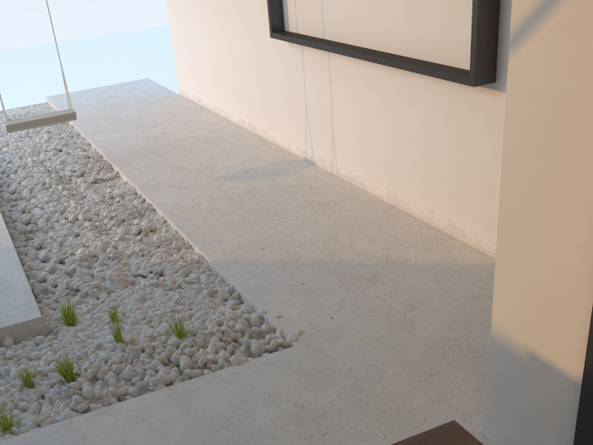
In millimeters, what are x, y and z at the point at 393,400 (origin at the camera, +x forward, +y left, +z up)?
(2388, -323, -586)

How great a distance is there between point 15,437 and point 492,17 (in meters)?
2.34

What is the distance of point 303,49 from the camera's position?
4559 millimetres

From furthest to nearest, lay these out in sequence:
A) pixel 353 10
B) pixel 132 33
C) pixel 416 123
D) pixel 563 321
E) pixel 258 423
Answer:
1. pixel 132 33
2. pixel 353 10
3. pixel 416 123
4. pixel 258 423
5. pixel 563 321

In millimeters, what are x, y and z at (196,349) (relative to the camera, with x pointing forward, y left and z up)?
(2802, 387, -491)

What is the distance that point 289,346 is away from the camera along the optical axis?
9.17ft

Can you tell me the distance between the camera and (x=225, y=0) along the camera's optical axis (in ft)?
18.0

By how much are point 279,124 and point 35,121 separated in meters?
1.62

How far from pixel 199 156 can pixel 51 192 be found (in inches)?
40.1

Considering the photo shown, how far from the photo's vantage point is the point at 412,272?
3.25 m

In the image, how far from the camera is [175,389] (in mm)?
2536

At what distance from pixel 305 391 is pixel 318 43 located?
2.27m

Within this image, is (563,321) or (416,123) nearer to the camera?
(563,321)

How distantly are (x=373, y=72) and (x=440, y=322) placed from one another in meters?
1.57

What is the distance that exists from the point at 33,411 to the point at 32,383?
16cm

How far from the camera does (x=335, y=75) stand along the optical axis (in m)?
4.27

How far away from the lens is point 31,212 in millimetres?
4521

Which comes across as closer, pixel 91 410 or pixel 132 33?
pixel 91 410

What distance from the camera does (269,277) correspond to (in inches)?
131

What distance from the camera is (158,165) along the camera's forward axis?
5041mm

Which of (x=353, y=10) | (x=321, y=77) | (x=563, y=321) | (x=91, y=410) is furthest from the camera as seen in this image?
(x=321, y=77)

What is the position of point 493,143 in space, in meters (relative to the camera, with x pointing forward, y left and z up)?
(3.17, -0.82, 0.32)

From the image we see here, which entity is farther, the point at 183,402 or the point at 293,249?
the point at 293,249
